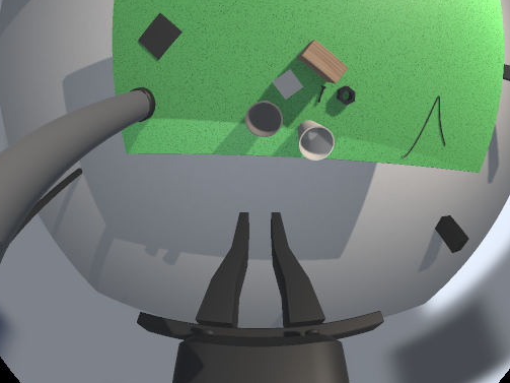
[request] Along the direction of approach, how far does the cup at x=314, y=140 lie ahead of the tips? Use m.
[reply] 0.344 m
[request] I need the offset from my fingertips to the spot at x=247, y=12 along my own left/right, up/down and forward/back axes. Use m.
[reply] 0.025 m to the left, 0.229 m up, 0.366 m forward
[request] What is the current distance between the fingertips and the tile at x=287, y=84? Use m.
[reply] 0.370 m
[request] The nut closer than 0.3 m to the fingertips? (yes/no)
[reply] no
